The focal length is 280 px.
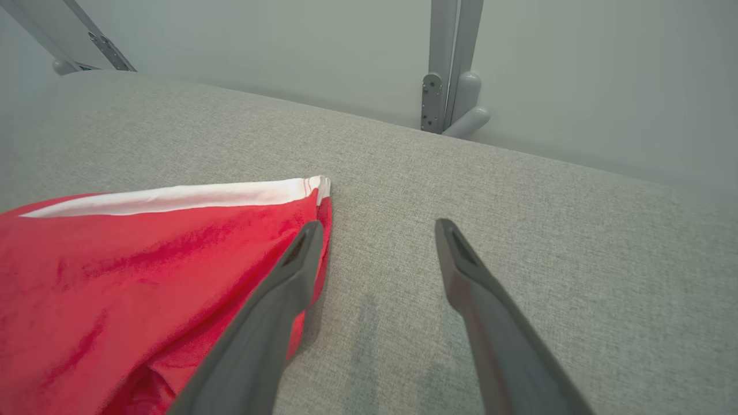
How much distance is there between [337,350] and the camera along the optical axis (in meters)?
0.178

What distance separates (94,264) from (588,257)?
1.151ft

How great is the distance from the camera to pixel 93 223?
201 millimetres

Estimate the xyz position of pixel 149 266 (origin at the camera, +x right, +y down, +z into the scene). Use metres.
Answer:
(-0.148, 0.041, 0.190)

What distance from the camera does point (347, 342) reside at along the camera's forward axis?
181mm

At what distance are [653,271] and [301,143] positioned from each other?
31.3 centimetres

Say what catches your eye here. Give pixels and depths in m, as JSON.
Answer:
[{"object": "garment", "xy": [143, 260], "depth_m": 0.191}]

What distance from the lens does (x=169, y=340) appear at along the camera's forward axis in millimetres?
154

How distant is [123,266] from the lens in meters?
0.189

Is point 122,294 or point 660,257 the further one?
point 660,257

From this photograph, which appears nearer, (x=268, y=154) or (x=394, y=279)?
(x=394, y=279)

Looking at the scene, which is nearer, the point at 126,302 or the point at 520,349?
the point at 520,349

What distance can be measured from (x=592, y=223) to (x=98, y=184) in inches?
17.54

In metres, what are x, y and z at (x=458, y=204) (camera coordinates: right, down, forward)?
(0.077, -0.001, 0.239)

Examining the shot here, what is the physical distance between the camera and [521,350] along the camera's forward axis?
0.199ft

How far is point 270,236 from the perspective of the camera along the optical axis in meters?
0.201

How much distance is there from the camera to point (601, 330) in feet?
0.585

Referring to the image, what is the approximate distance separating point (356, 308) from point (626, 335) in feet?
0.577
